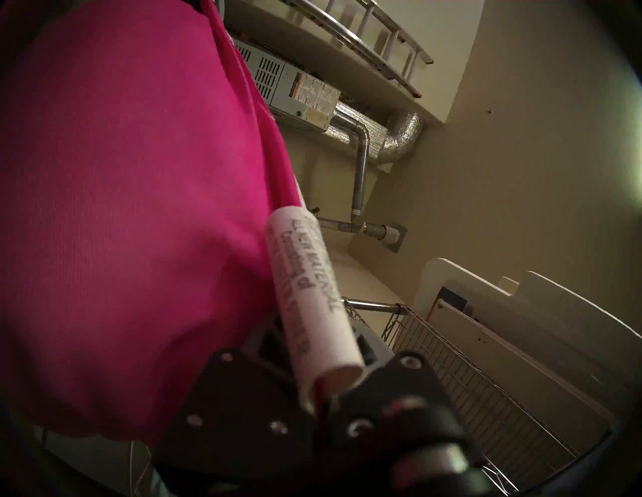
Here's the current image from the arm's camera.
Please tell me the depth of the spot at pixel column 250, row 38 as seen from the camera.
~6.0 ft

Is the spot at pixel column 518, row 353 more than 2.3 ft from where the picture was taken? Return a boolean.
False

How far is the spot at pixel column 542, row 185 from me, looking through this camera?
~4.6 ft

